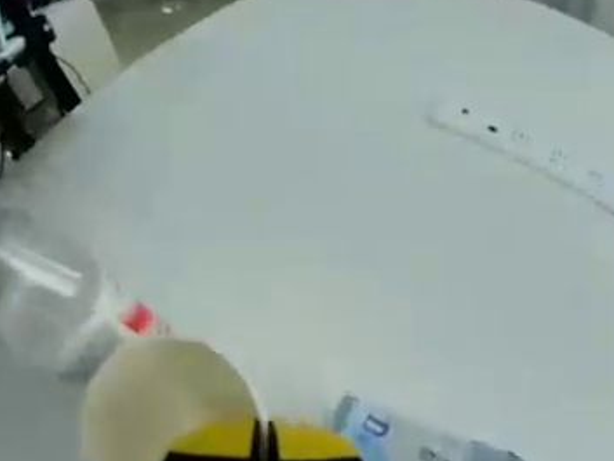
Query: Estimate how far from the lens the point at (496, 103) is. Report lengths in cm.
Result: 33.3cm
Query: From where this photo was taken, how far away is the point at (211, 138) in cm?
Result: 33.7cm
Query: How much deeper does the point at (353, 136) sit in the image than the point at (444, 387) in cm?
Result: 13.1cm
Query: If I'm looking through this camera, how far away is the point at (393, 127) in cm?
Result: 31.8cm
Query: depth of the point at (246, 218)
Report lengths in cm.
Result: 27.2cm
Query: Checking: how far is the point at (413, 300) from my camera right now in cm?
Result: 21.9cm
